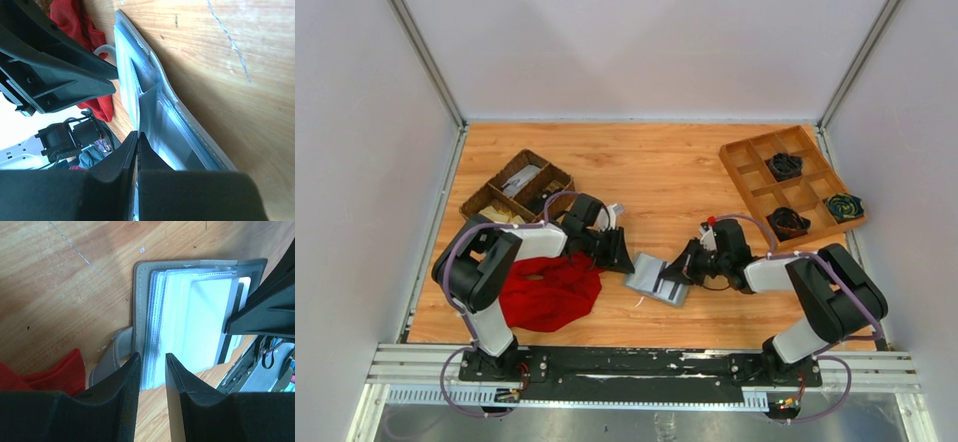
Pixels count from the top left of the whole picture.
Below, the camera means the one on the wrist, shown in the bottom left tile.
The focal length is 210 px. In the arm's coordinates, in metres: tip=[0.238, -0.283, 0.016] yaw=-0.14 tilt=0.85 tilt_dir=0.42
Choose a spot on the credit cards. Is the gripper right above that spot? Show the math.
Credit cards: pixel (204, 320)
Where the gripper would land: (150, 353)
Offset right in the image ≈ 0.048 m
Offset up in the image ≈ 0.016 m
Image right, in the arm's axes = (cos(yaw), sin(yaw)) = (cos(-0.14), sin(-0.14)) = (0.990, -0.140)
Image up, in the arm's axes = (-sin(yaw), cos(yaw)) = (0.140, 0.990)
Move = offset right · image right + offset up · image up = 0.048 · (0.990, -0.140) + 0.016 · (0.140, 0.990) = (0.050, 0.009) m
Target = tip + move = (0.238, -0.283) + (0.050, 0.009) = (0.288, -0.274) m
Distance to move = √(0.050² + 0.009²) = 0.051 m
Lined up (within 0.02 m)? 0.051 ≥ 0.02, so no
